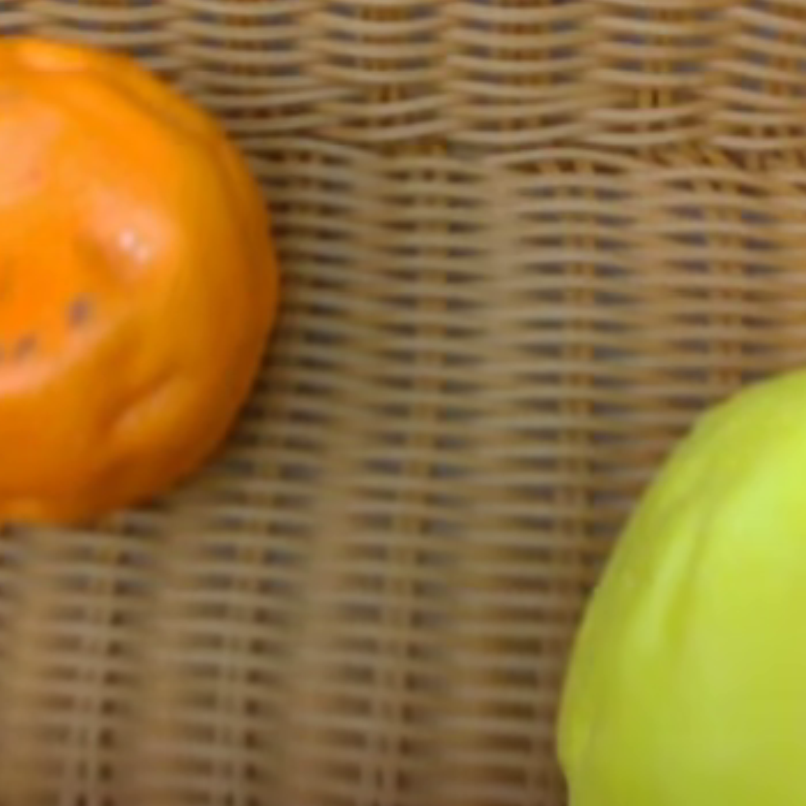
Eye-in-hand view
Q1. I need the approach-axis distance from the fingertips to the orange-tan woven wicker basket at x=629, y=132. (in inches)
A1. 6.0

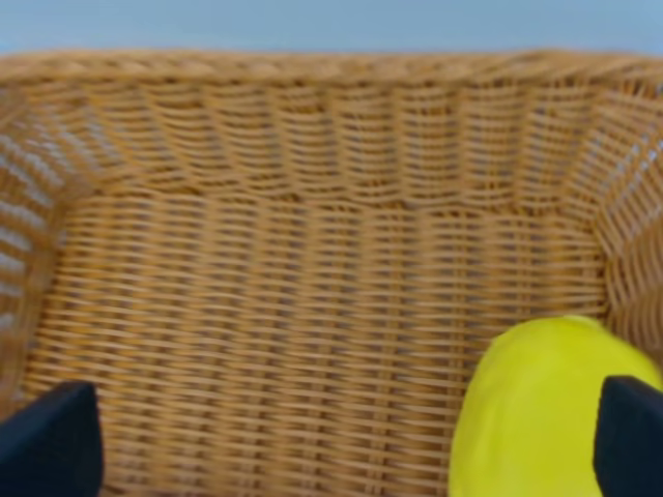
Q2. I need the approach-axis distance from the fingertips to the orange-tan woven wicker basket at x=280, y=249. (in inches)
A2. 6.0

